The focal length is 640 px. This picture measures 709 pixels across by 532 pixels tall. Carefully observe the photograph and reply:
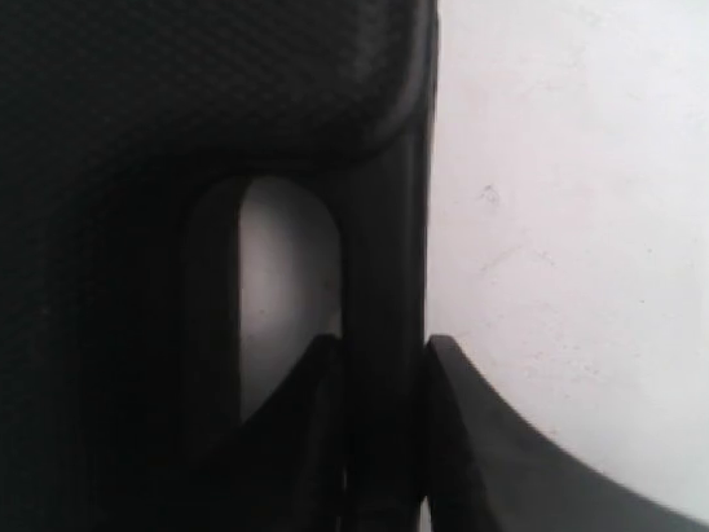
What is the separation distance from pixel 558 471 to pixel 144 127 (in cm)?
6.3

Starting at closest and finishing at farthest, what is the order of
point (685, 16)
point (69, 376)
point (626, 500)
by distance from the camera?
point (626, 500) → point (69, 376) → point (685, 16)

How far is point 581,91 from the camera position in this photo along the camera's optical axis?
12.5 centimetres

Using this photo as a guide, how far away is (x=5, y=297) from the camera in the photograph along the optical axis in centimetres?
8.4

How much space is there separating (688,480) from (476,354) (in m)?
0.054

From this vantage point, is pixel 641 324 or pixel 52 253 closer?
pixel 52 253

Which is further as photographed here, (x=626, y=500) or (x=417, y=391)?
(x=417, y=391)

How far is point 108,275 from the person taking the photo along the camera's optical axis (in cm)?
8.6

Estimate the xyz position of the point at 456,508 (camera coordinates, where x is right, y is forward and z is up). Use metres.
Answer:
(0.010, 0.063, -0.023)

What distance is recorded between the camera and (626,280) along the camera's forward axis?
13.2 cm

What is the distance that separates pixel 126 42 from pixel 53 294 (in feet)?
0.109

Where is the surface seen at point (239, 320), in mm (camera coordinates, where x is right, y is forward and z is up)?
(-25, 139, -12)

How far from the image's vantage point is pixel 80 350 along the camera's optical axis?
86 mm

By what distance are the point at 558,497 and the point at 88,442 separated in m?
0.061

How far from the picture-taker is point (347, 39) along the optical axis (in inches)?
2.91

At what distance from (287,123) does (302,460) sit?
4.0 centimetres

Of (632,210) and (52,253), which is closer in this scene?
(52,253)

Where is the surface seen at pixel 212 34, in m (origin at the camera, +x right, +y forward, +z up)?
(-0.017, 0.075, 0.027)

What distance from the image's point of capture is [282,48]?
0.075 metres

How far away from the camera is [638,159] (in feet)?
0.415

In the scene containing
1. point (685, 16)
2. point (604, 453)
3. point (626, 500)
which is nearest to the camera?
point (626, 500)

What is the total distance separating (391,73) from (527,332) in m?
0.078

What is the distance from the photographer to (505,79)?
0.125 m
